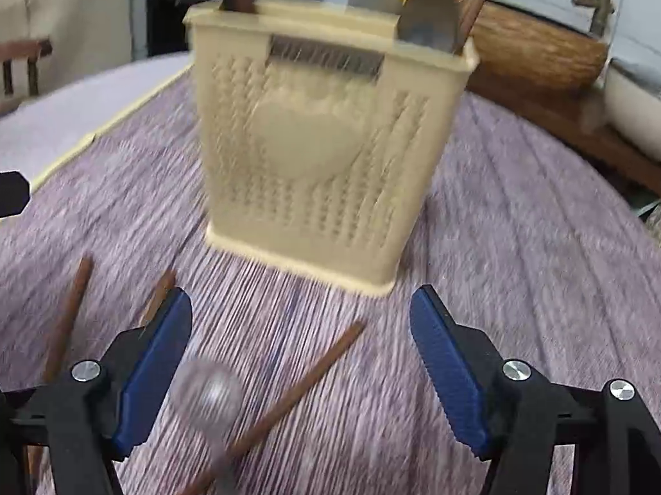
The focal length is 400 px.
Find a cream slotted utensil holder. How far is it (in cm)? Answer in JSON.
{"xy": [326, 136], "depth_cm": 19.0}
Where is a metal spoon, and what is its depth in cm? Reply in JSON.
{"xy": [210, 399], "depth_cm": 17.6}
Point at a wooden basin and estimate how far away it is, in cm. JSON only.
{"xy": [538, 52], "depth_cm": 59.8}
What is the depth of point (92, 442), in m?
0.051
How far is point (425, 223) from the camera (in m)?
0.308
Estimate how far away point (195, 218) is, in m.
0.288
